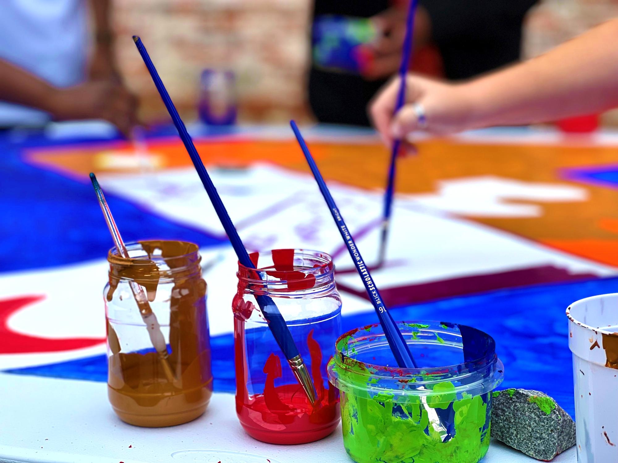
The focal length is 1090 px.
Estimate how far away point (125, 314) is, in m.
0.783
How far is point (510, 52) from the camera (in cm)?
249.2
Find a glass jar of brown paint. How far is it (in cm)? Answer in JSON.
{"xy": [171, 329], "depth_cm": 78.1}
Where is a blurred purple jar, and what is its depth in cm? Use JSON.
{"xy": [217, 97], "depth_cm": 221.7}
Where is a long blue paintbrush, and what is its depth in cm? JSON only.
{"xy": [234, 235], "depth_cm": 73.7}
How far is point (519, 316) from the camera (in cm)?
97.5
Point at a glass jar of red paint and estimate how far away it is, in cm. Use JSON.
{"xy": [265, 358], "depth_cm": 75.9}
